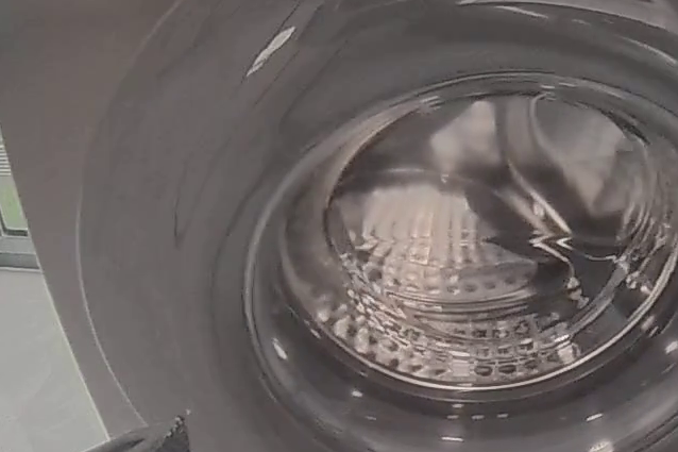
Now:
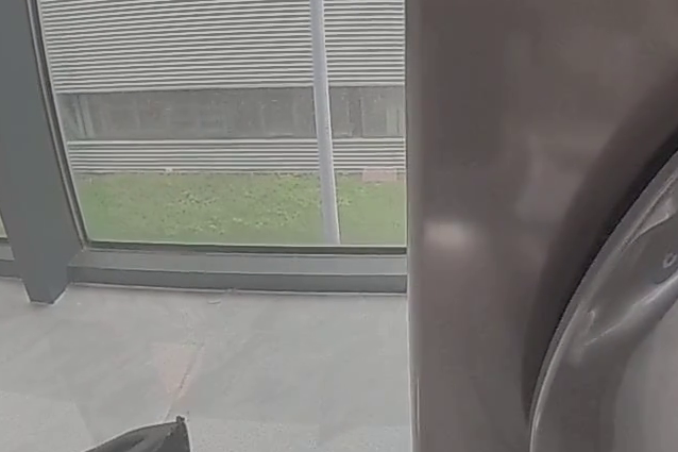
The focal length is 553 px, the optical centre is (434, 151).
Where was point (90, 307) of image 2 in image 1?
[3, 288]
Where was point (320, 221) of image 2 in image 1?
hidden
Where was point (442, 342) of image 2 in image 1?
[57, 269]
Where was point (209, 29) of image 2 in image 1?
hidden
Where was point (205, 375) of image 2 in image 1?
hidden
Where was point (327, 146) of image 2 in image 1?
hidden
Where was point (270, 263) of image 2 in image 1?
hidden
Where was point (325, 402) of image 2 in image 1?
hidden
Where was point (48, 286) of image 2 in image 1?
out of view
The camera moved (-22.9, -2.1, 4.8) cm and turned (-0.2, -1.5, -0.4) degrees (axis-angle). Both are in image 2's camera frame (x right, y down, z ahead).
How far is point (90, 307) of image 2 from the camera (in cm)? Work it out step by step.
In image 1: (3, 288)
Lens distortion: too large to triangulate
Depth by eye ≈ 96.6 cm
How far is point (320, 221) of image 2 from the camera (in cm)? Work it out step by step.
In image 1: hidden, so can't triangulate
Depth by eye ≈ 108.0 cm
